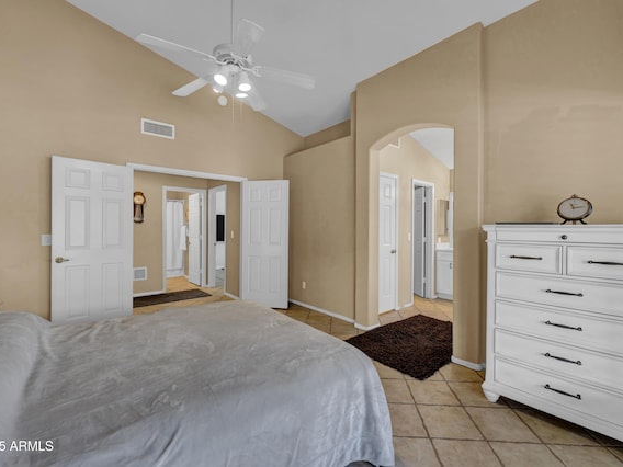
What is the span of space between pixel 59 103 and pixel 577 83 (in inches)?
189

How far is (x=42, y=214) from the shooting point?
11.0 feet

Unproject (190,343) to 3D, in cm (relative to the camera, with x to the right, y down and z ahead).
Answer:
(-63, 58, 164)

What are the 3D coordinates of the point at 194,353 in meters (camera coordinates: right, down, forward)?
(-0.56, 0.58, 1.52)

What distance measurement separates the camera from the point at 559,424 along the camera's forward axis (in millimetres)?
1918

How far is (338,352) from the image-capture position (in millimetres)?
1523

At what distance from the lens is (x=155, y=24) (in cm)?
351

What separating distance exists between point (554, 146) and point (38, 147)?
15.7ft

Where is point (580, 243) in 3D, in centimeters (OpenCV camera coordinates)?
(163, 6, 177)

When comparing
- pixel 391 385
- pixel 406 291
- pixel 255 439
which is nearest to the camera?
pixel 255 439

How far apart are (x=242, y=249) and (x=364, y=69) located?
305cm

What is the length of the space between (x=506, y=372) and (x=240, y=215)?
403 cm

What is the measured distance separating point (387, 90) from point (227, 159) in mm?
2486

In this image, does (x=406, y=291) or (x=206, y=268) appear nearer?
(x=406, y=291)

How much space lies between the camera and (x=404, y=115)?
321 centimetres

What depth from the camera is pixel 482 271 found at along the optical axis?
261 centimetres

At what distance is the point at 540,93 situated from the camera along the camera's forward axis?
230 cm

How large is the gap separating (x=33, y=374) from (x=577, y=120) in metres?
3.45

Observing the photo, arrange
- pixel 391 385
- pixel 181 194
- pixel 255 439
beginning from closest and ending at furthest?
pixel 255 439
pixel 391 385
pixel 181 194

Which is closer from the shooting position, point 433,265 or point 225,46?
point 225,46

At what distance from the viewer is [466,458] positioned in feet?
5.45

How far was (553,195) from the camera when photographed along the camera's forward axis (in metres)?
2.24

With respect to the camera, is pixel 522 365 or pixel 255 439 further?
pixel 522 365
